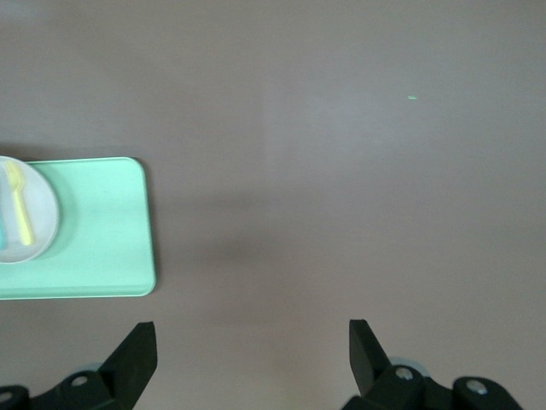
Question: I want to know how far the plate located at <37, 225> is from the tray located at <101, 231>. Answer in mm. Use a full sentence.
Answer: Measured point to point, the plate located at <37, 225> and the tray located at <101, 231> are 125 millimetres apart.

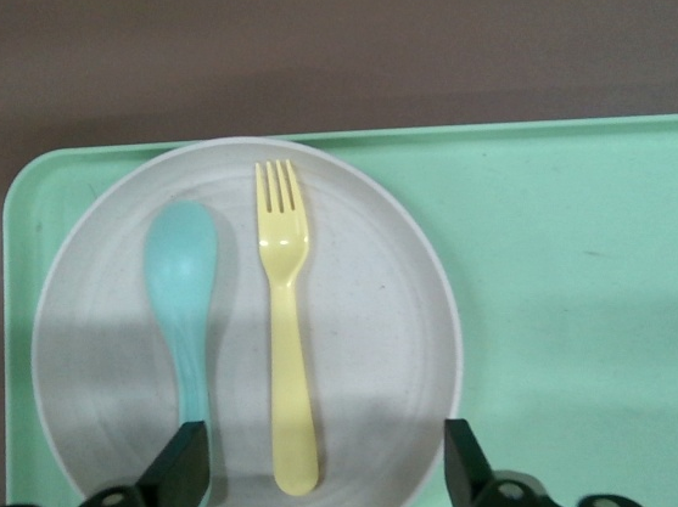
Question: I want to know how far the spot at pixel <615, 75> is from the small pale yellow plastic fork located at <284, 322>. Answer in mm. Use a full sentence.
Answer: Measured point to point, the spot at pixel <615, 75> and the small pale yellow plastic fork located at <284, 322> are 201 millimetres apart.

